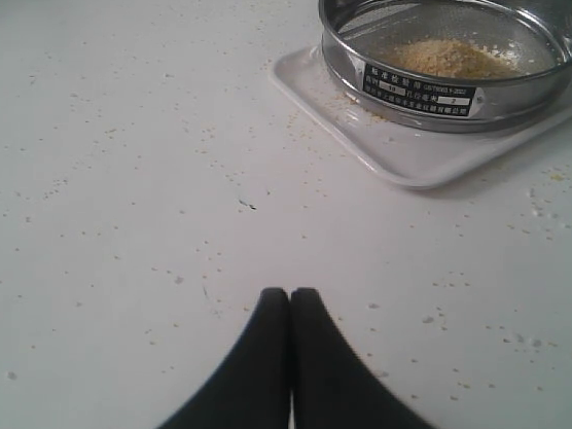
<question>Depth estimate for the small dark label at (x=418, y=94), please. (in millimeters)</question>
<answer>337 mm</answer>
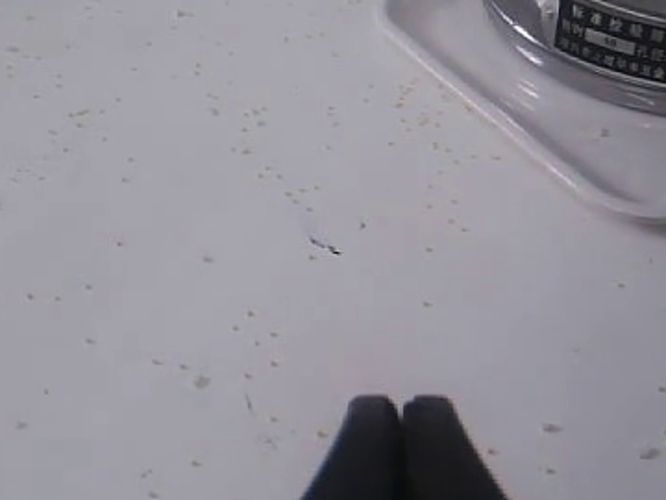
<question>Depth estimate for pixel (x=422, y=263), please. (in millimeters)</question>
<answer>311 mm</answer>
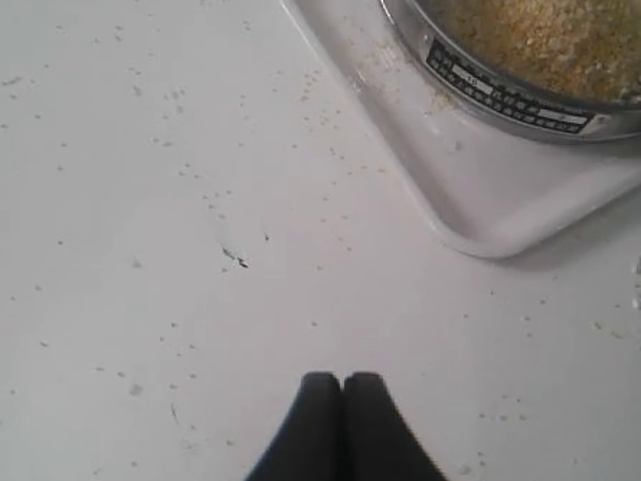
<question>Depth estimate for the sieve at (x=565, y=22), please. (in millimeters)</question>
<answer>321 mm</answer>
